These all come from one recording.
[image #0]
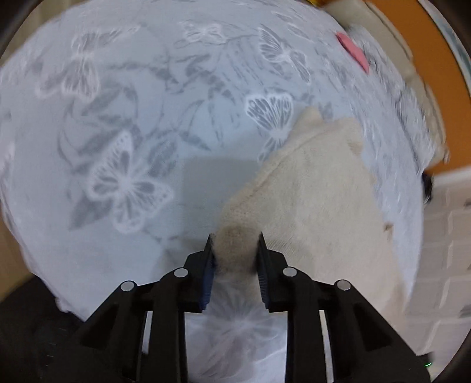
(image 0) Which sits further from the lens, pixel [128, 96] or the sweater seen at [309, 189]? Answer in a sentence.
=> When the sweater seen at [309, 189] and pixel [128, 96] are compared by camera distance, the farther is the sweater seen at [309, 189].
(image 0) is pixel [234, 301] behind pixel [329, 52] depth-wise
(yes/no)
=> No
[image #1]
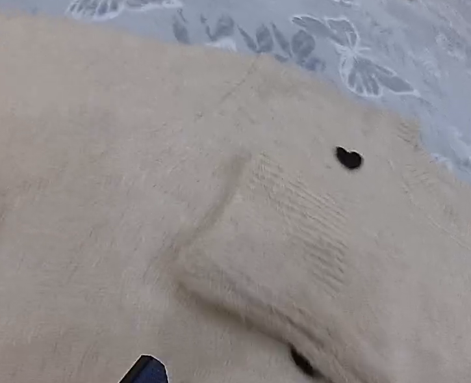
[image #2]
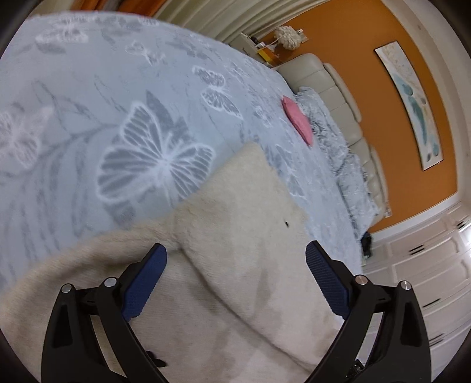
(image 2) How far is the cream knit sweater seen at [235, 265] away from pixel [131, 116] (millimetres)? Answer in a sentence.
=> The direct distance between the cream knit sweater seen at [235, 265] and pixel [131, 116] works out to 181 millimeters.
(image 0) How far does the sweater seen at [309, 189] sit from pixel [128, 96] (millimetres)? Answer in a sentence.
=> Pixel [128, 96] and the sweater seen at [309, 189] sit about 200 millimeters from each other.
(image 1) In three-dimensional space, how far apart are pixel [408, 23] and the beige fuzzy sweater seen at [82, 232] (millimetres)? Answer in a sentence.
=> Between pixel [408, 23] and the beige fuzzy sweater seen at [82, 232], the distance is 591 millimeters.
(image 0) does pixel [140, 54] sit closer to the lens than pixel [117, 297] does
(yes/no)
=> No
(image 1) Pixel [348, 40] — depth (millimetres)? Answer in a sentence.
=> Pixel [348, 40] has a depth from the camera of 406 millimeters.
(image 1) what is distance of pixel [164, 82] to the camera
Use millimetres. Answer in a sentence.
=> The picture puts pixel [164, 82] at a depth of 253 millimeters.
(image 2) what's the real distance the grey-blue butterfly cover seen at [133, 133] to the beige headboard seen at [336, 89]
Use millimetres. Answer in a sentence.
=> The segment joining the grey-blue butterfly cover seen at [133, 133] and the beige headboard seen at [336, 89] has a length of 1712 millimeters.
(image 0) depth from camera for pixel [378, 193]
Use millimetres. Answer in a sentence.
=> Pixel [378, 193] sits 315 millimeters from the camera.
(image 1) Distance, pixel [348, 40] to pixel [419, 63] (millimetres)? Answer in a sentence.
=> The straight-line distance between pixel [348, 40] and pixel [419, 63] is 122 millimeters.
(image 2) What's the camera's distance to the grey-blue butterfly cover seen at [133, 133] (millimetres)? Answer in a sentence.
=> The range from the camera to the grey-blue butterfly cover seen at [133, 133] is 143 millimeters.
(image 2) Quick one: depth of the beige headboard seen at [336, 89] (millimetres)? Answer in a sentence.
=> The z-distance from the camera to the beige headboard seen at [336, 89] is 1239 millimeters.
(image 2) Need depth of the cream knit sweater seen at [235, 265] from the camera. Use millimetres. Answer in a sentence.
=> The depth of the cream knit sweater seen at [235, 265] is 172 millimeters.
